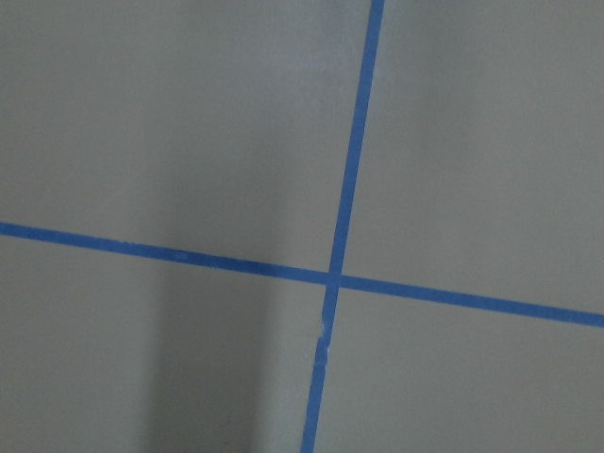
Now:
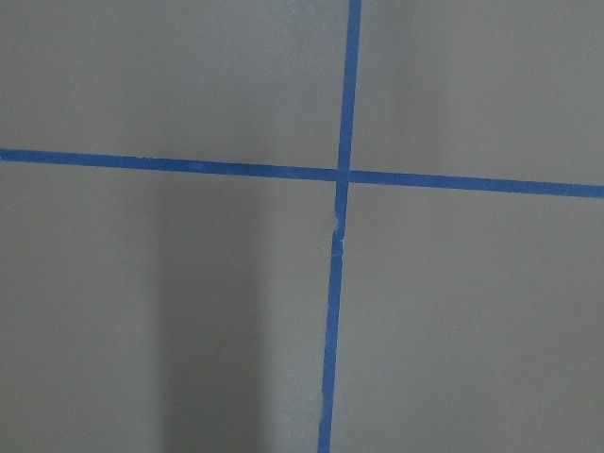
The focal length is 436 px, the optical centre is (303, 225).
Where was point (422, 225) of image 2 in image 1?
[413, 339]
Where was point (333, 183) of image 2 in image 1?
[323, 287]
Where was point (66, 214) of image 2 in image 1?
[39, 293]
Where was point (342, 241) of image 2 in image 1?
[326, 349]
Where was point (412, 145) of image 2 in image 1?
[410, 254]
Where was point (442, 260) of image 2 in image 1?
[432, 380]
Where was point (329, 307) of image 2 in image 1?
[307, 418]
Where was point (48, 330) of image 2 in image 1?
[9, 414]
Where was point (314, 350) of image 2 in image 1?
out of view
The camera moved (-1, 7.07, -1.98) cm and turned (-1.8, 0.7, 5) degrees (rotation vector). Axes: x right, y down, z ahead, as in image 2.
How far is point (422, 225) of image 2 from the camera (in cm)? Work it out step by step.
Same point in image 1: (413, 339)
Lens distortion: small
Corrected for the turn = (413, 339) rotated by (1.8, -0.7, -5) degrees = (415, 315)
Parallax in y = 315 - 225 = 90 px
Pixels from centre = 315 - 225 = 90 px
Depth = (focal length · move down - pixels from centre · move ahead) / parallax = (436 · 7.07 - 90 · (-1.98)) / 90 = (3082.52 - (-178.2)) / 90 = 3260.72 / 90 = 36.2 cm
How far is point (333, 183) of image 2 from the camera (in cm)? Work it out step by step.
Same point in image 1: (323, 287)
Lens distortion: small
Corrected for the turn = (323, 287) rotated by (1.8, -0.7, -5) degrees = (322, 271)
Parallax in y = 271 - 183 = 88 px
Pixels from centre = 271 - 225 = 46 px
Depth = (focal length · move down - pixels from centre · move ahead) / parallax = (436 · 7.07 - 46 · (-1.98)) / 88 = (3082.52 - (-91.08)) / 88 = 3173.6 / 88 = 36.1 cm
